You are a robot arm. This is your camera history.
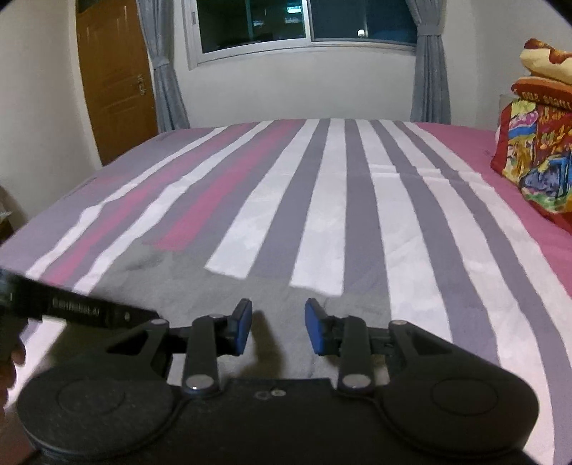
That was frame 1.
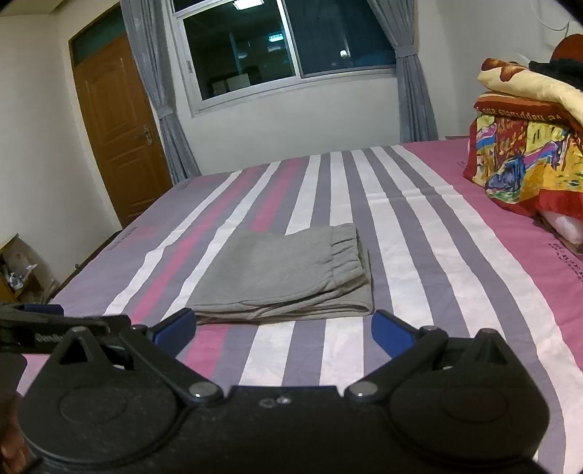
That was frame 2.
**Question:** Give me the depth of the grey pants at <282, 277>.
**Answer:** 18.6 inches.

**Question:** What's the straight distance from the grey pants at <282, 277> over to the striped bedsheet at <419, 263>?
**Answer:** 9.9 inches.

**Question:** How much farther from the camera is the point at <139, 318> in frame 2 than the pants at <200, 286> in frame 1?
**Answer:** 9.2 inches.

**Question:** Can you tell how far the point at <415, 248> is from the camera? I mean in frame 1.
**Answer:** 11.6 inches.

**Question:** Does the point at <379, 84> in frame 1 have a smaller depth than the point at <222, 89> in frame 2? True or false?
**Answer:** True.

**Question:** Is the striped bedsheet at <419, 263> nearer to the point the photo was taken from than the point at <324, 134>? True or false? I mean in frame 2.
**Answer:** True.

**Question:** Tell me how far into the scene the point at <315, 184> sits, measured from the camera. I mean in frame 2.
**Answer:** 37.0 inches.

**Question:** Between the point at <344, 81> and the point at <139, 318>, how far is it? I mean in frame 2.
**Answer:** 80.7 inches.

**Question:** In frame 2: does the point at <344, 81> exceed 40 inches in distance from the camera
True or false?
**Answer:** True.

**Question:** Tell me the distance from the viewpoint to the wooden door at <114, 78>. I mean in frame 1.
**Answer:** 68.2 inches.

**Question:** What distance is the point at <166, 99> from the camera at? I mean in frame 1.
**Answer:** 67.7 inches.

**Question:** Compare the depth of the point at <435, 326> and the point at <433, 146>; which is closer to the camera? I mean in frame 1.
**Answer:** The point at <435, 326>.

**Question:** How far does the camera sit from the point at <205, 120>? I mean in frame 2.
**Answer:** 80.7 inches.

